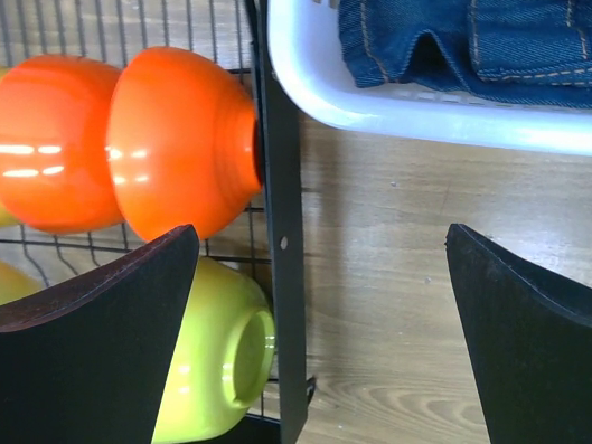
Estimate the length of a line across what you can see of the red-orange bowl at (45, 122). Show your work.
True size ≈ 10.0 cm
Opposite edges: (49, 55), (52, 233)
Apparent size = sqrt((52 - 49)^2 + (233 - 55)^2) = 178 px
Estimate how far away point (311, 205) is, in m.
0.303
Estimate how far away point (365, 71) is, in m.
0.182
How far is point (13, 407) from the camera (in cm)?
6.6
